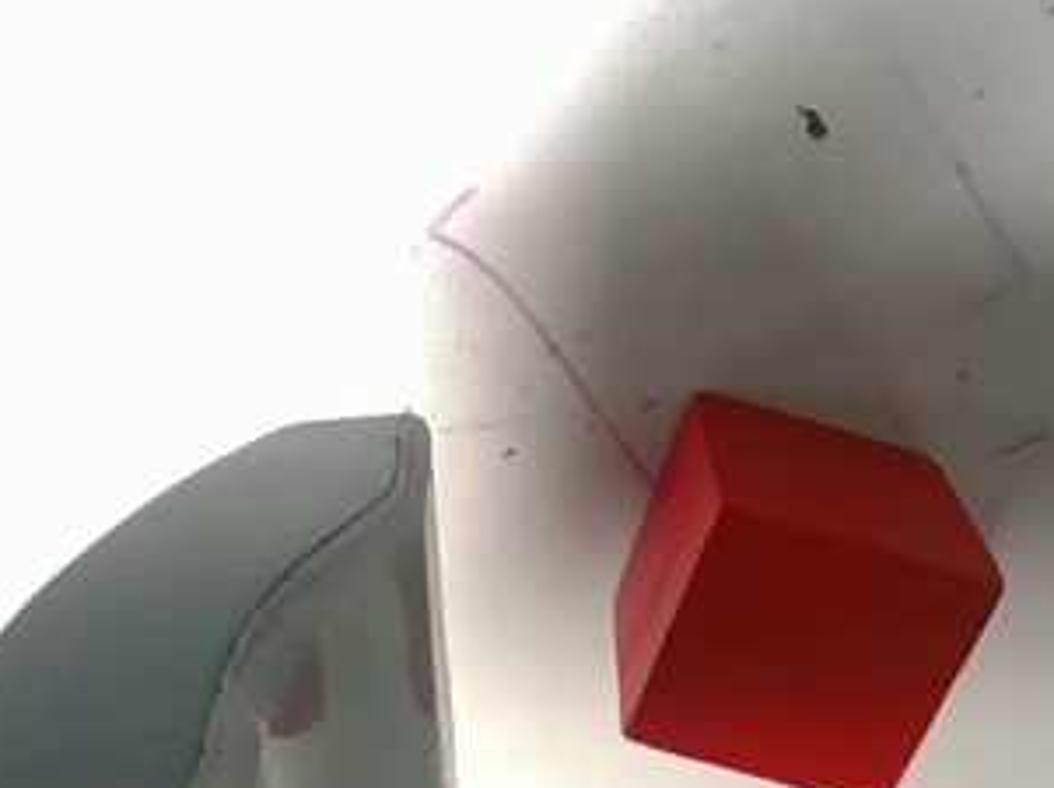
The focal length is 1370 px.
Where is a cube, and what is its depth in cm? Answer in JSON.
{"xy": [803, 597], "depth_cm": 18.2}
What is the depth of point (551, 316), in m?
0.21
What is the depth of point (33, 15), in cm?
19.4
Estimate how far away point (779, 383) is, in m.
0.21
